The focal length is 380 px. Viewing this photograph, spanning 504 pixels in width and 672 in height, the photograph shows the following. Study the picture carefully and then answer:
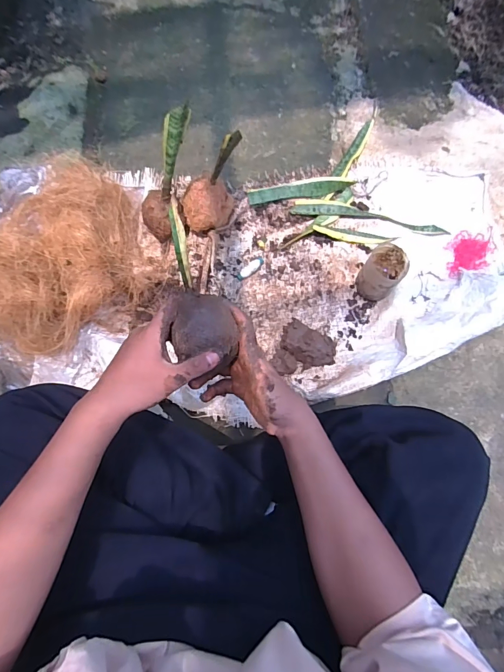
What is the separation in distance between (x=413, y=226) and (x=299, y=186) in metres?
0.235

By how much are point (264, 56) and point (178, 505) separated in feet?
3.016

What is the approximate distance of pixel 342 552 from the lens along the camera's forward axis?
367 millimetres

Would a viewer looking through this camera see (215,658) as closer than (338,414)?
Yes

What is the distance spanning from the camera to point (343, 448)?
18.31 inches

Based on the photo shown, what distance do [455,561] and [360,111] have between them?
32.75 inches

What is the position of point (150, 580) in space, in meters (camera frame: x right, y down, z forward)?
(-0.110, 0.265, 0.409)

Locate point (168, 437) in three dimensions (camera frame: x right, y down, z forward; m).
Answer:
(-0.114, 0.140, 0.518)

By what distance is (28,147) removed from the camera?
824 mm

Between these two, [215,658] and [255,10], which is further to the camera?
[255,10]

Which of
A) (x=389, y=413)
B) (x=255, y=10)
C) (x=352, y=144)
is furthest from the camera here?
(x=255, y=10)

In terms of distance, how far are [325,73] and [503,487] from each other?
2.960ft

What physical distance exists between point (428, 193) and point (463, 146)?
0.138m

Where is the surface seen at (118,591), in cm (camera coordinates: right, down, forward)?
(-14.0, 26.9, 39.8)

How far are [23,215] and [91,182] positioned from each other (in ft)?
0.427

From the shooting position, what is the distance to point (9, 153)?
81.5 cm

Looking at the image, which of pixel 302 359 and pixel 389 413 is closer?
pixel 389 413

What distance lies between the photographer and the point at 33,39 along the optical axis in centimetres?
89.5

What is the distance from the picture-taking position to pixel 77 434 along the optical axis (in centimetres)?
34.3

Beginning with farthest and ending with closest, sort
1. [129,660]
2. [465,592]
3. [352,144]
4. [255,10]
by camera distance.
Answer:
[255,10] > [352,144] > [465,592] > [129,660]

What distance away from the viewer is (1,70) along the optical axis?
86.7 cm

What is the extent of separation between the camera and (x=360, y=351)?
68.8 centimetres

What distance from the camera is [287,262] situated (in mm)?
739
